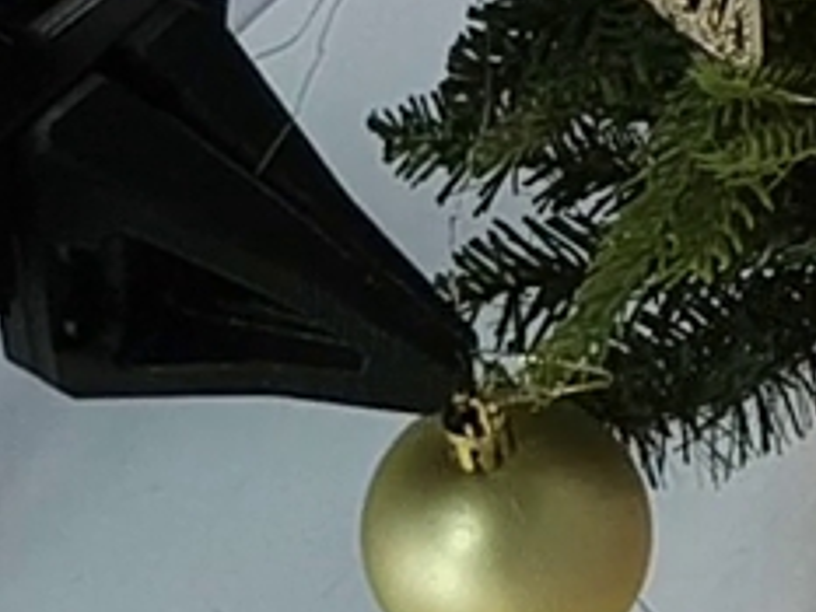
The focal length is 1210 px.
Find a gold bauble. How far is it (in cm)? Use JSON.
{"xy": [509, 522], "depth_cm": 21.1}
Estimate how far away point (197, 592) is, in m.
0.56
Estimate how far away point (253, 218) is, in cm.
19.0
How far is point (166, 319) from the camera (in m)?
0.22
